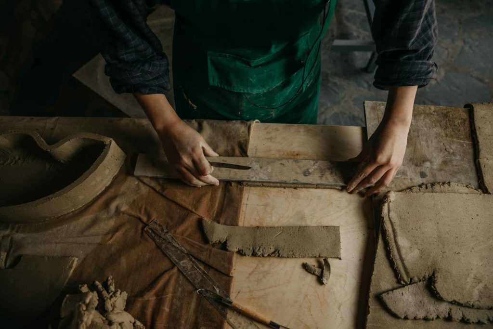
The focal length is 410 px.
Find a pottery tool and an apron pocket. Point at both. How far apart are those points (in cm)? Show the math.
Pottery tool: at (258, 170), depth ~ 81.7 cm
Apron pocket: at (256, 68), depth ~ 81.7 cm
Offset across the image ~ 20.3 cm
Depth offset = 81.7 - 81.7 = 0.0 cm
Distance = sqrt(offset across the image**2 + depth offset**2) = sqrt(20.3**2 + 0.0**2) = 20.3 cm
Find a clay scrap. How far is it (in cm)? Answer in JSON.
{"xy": [277, 240], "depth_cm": 75.6}
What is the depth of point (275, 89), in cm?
87.3
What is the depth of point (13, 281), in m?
0.741
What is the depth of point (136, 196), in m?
0.821
